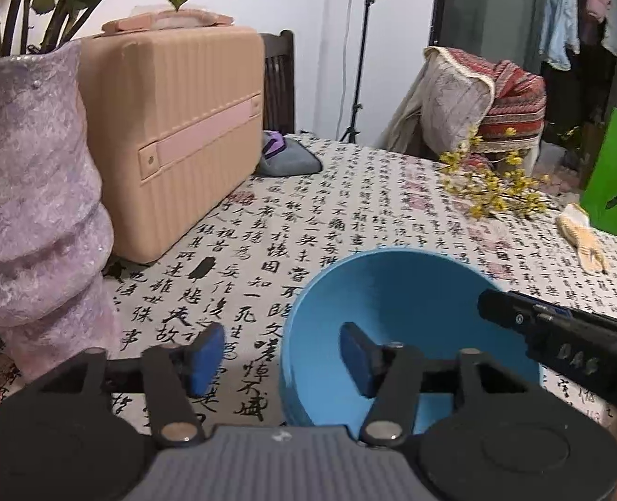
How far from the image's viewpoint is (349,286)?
222 millimetres

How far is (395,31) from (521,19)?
2.895ft

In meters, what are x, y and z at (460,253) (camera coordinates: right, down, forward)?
(0.212, 0.004, 0.455)

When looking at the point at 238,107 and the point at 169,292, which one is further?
the point at 238,107

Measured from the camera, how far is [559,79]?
263.8 centimetres

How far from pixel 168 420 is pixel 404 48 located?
2010 millimetres

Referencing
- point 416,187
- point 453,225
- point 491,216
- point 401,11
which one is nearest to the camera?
point 453,225

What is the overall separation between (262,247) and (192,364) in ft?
1.054

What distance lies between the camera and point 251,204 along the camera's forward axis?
1.617 ft

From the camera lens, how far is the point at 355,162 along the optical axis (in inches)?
26.49

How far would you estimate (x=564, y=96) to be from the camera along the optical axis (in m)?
2.753

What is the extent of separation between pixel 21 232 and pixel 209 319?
200 millimetres

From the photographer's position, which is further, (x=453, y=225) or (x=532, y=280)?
(x=453, y=225)

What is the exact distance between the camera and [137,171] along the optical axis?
10.97 inches

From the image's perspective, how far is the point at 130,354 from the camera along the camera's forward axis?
0.267m

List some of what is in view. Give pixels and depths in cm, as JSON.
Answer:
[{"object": "beige case", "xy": [174, 133], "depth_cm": 31.5}, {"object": "purple vase", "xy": [6, 194], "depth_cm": 12.4}, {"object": "blue bowl", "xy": [398, 306], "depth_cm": 23.6}]

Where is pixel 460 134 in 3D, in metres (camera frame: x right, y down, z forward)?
(0.473, -0.352, 0.966)

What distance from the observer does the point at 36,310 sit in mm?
156
